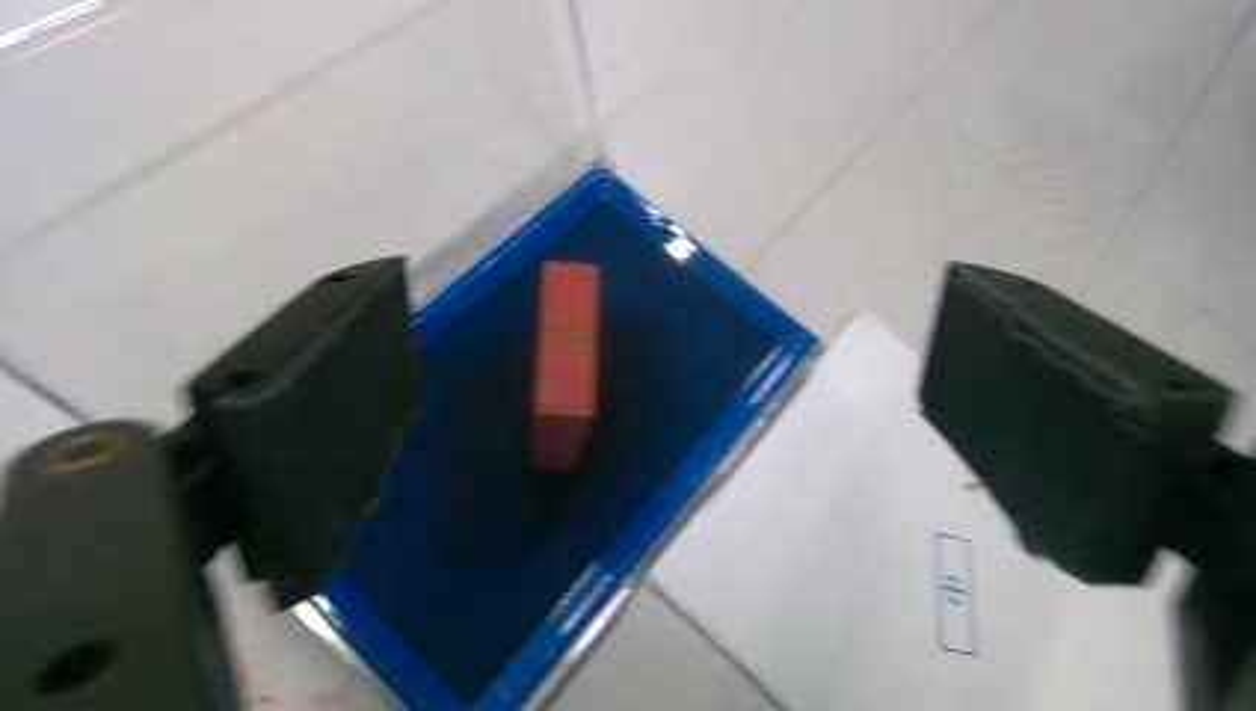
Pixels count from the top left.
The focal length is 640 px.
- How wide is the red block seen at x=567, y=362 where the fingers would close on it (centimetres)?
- 1.2 cm
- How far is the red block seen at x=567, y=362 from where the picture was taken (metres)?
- 0.119 m
